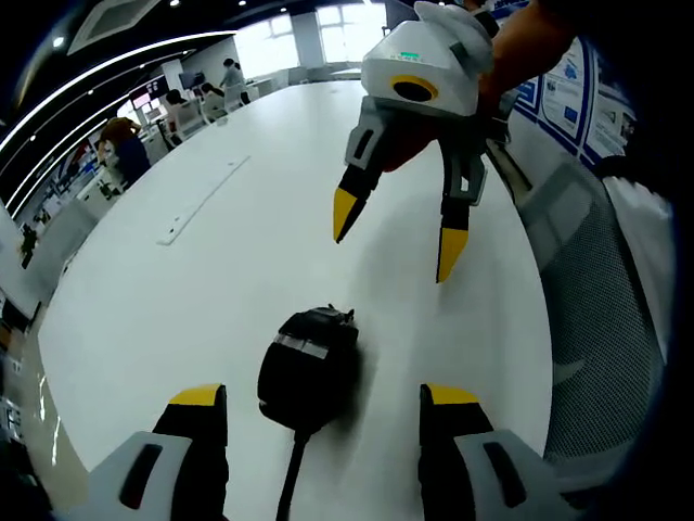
Who's closer to the camera, the surface at [466, 376] or the surface at [200, 109]? Tell me briefly.
the surface at [466, 376]
For my depth test, please say which of the surface at [191, 134] and the surface at [522, 251] is the farther object. Tell me briefly.
That's the surface at [191, 134].
Could you estimate how far the surface at [472, 358] is from the camera? Tell me briefly.
It's about 18.0 cm away.
Of the two, the surface at [139, 258] and the surface at [373, 317], which one is farther back? Tell me briefly.
The surface at [139, 258].
